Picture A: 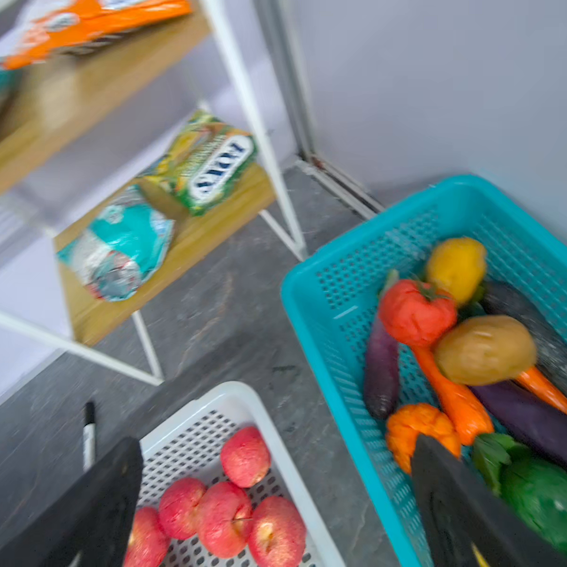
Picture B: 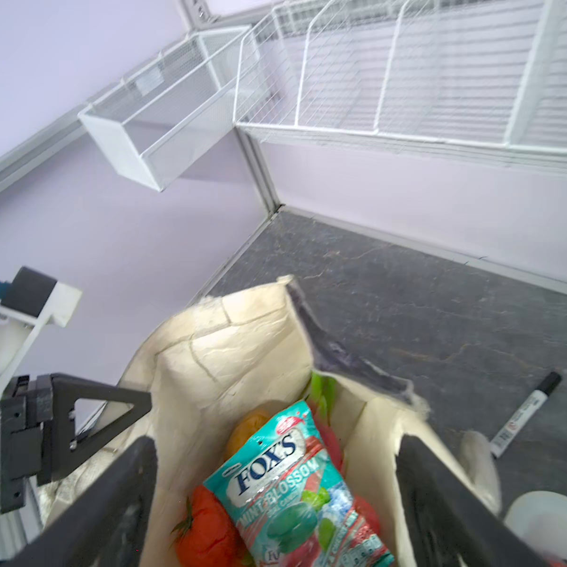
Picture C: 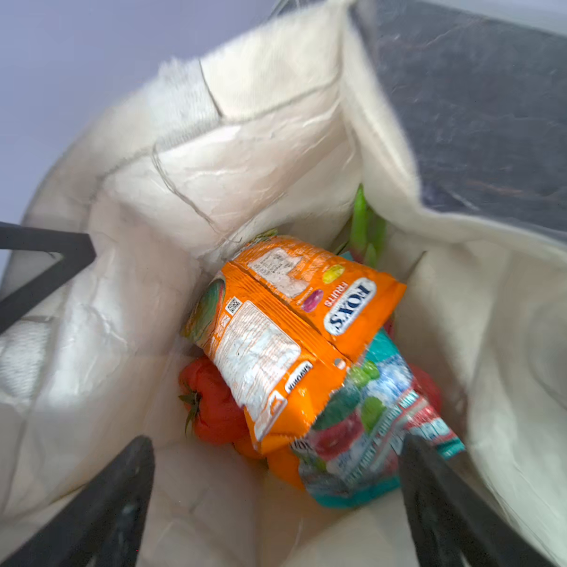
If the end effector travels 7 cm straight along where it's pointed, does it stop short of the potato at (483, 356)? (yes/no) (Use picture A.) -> Yes.
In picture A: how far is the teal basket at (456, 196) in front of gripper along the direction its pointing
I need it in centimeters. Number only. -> 30.8
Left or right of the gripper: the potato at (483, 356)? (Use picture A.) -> right
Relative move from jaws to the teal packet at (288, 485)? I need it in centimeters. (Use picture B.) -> 1.6 to the right, then 23.8 down, then 13.6 forward
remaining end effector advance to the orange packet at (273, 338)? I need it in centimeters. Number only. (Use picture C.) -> 11.3
